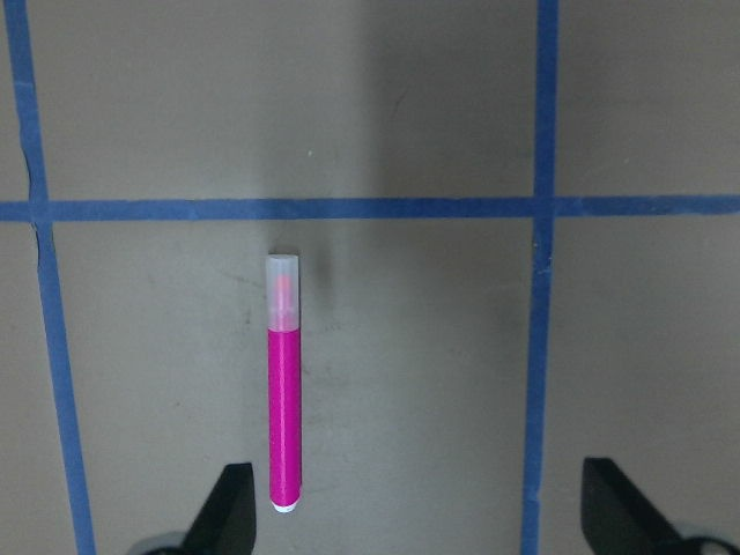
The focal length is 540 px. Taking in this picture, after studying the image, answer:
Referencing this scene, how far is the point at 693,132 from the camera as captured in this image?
25.2cm

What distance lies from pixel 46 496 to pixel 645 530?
11.26 inches

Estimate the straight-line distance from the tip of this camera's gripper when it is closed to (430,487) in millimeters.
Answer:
135

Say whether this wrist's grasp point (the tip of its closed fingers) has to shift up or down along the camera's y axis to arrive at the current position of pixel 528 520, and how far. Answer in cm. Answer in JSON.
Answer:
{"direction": "down", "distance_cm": 7.3}

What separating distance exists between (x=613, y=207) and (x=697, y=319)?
7.5 cm

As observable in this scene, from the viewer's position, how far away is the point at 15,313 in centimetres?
25.5

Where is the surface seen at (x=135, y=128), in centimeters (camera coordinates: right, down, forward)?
(-10.6, -6.8, 24.0)

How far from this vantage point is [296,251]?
0.835 ft

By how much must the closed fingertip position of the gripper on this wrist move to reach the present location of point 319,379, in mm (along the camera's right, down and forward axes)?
(-39, -7, 108)

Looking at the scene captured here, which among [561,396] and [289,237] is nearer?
[289,237]

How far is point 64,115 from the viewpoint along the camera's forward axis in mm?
238

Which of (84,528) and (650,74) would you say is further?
(84,528)

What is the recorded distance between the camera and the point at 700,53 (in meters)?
0.245

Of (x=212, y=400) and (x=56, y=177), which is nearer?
(x=56, y=177)

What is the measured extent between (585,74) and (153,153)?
20.0 cm

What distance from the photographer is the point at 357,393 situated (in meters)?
0.271

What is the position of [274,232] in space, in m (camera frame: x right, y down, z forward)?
(-0.046, -0.022, 0.253)

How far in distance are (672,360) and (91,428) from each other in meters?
0.296

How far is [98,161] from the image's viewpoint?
242 millimetres

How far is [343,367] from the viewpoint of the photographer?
0.268m

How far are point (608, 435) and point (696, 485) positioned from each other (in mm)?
61

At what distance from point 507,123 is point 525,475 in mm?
181

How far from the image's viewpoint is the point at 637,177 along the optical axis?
0.838ft

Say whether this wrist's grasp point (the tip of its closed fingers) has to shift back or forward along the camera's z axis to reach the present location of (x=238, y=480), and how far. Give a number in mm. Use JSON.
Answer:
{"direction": "back", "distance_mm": 26}

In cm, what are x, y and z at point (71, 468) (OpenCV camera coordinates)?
(-15.5, 9.7, 27.4)
